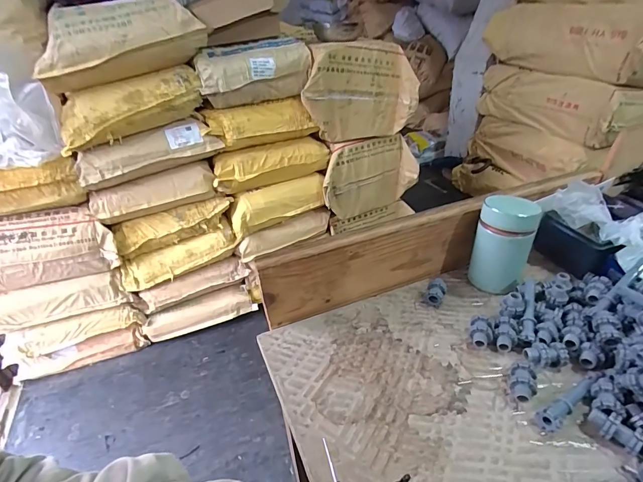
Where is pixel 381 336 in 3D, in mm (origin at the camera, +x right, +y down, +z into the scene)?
(69, 111, 434)

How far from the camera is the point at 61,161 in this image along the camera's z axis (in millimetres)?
1047

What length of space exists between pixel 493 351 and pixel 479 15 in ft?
7.173

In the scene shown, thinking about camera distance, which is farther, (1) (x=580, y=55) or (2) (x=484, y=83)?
(2) (x=484, y=83)

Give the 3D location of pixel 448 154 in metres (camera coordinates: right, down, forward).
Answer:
(0.792, -0.541, 2.341)

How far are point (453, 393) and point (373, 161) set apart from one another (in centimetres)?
119.5

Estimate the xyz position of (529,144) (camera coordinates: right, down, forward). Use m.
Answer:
(1.010, -0.470, 1.822)

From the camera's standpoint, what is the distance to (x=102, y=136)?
3.466 feet

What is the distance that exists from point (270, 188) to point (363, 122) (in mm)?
423

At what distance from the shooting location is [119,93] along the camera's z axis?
3.415 ft

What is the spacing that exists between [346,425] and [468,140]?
2.157 meters

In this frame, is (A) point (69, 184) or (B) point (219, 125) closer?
(A) point (69, 184)

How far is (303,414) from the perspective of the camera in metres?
0.356

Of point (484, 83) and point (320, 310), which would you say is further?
point (484, 83)

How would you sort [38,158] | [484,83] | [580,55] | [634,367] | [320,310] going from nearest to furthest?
1. [634,367]
2. [320,310]
3. [38,158]
4. [580,55]
5. [484,83]

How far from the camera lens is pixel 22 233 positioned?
3.612ft

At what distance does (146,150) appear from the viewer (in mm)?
1127

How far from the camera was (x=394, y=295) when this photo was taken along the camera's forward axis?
0.493 meters

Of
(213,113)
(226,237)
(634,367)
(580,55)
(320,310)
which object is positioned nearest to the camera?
(634,367)

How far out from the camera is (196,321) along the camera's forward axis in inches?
55.95

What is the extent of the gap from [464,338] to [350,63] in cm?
108.1

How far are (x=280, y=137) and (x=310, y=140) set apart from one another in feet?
0.403

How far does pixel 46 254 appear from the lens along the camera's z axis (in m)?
1.134
